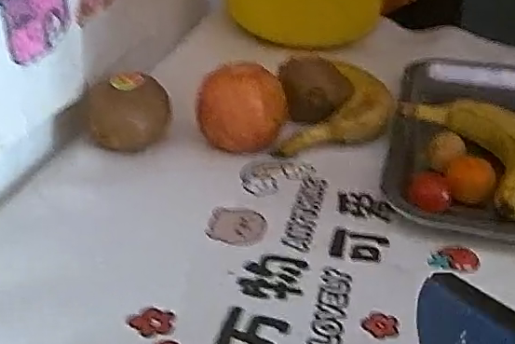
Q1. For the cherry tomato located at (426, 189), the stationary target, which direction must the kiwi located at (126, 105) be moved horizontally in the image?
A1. Right

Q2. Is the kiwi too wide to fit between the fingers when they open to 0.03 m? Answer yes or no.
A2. Yes

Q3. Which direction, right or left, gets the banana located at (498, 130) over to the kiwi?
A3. Left

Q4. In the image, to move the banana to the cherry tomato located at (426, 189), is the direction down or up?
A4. Down

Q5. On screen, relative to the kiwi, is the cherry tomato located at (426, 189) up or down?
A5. Down

